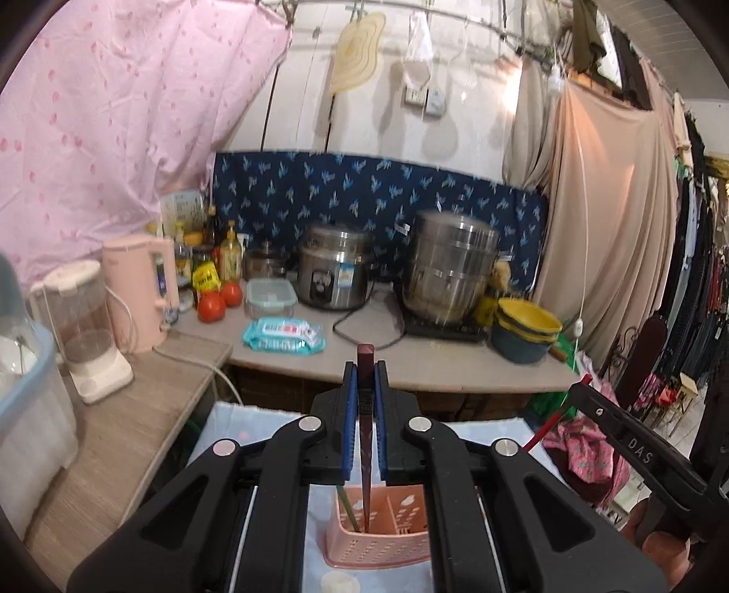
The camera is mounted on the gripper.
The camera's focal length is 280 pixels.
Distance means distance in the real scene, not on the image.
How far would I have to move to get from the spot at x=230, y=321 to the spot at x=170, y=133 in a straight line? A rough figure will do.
66 centimetres.
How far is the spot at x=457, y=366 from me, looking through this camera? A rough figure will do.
72 centimetres.
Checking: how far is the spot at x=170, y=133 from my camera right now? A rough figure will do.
63 centimetres.
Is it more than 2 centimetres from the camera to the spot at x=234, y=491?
Yes.
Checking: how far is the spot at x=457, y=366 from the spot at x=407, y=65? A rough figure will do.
103 centimetres.
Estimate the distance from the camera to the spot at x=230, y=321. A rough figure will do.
73 centimetres.
